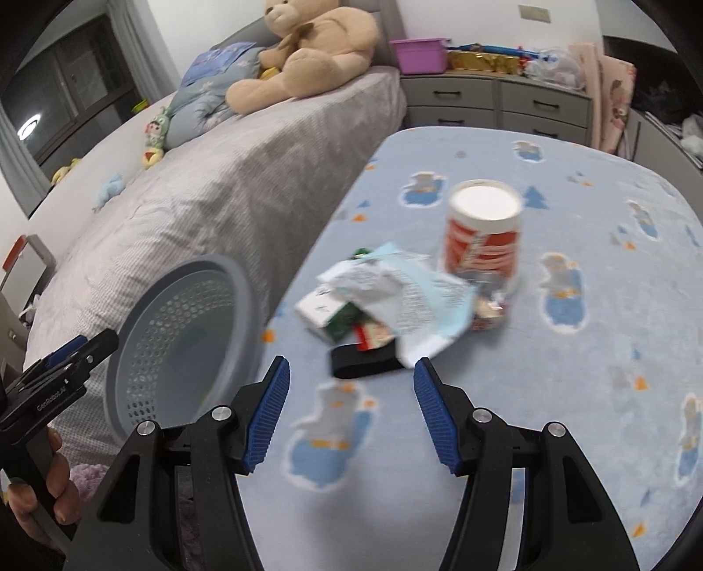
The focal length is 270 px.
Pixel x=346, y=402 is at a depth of 186 mm.
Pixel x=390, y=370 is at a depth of 191 mm.
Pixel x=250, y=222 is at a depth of 523 mm.
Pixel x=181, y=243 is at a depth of 407 mm.
